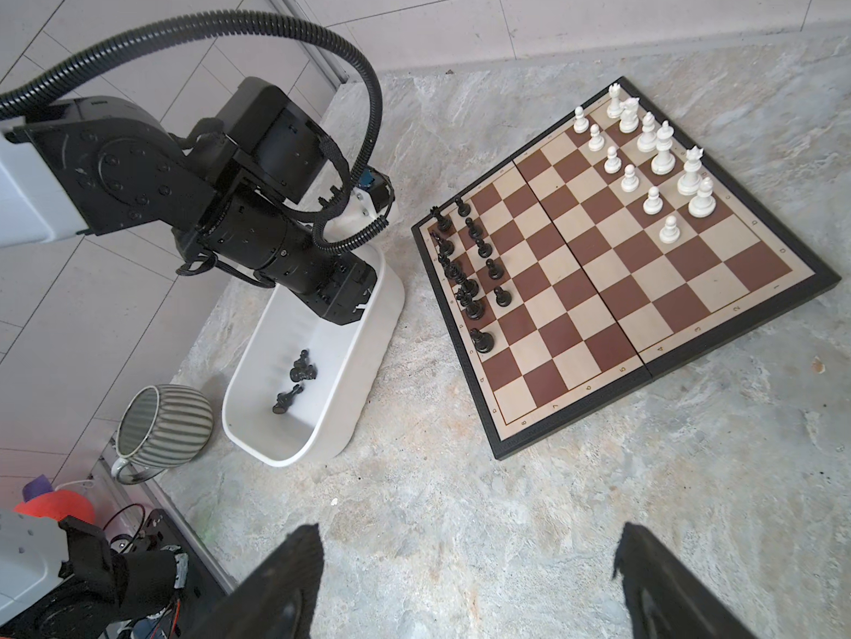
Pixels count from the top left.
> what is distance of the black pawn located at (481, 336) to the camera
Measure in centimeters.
35.6 centimeters
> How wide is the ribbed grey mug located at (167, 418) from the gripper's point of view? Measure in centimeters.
11.2 centimeters
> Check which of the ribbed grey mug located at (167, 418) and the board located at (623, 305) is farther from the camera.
The ribbed grey mug
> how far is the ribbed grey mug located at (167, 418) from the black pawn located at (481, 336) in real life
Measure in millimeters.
417 millimeters
